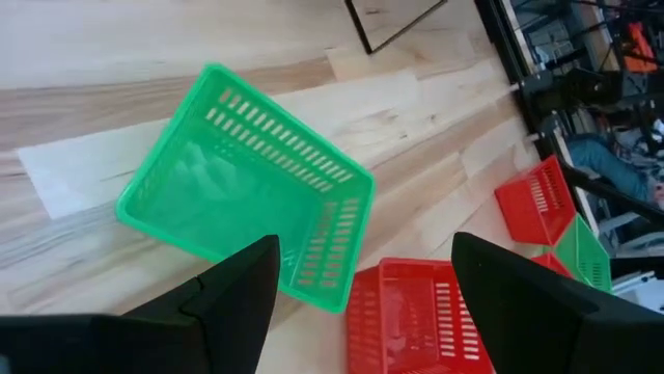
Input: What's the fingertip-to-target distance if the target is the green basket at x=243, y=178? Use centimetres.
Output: Approx. 18.3 cm
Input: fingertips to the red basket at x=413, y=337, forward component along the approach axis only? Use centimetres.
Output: Approx. 17.7 cm
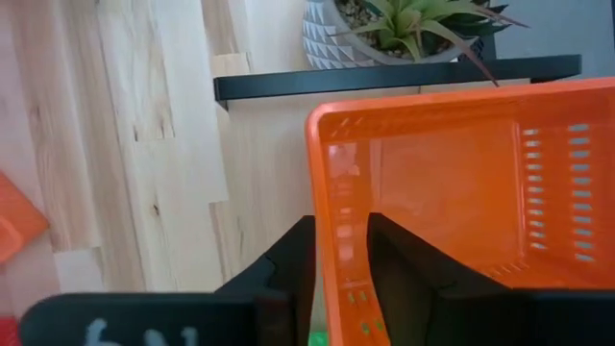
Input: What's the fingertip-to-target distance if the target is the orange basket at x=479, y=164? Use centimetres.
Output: Approx. 13.2 cm
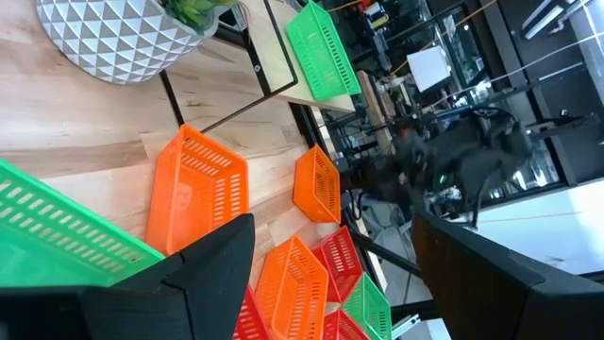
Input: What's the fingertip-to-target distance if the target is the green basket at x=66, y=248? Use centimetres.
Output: Approx. 25.7 cm
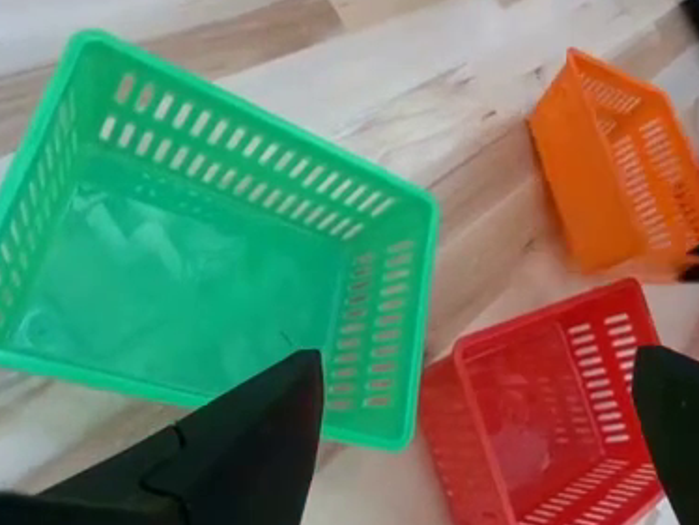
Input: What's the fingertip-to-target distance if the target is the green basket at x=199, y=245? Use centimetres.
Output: Approx. 18.8 cm
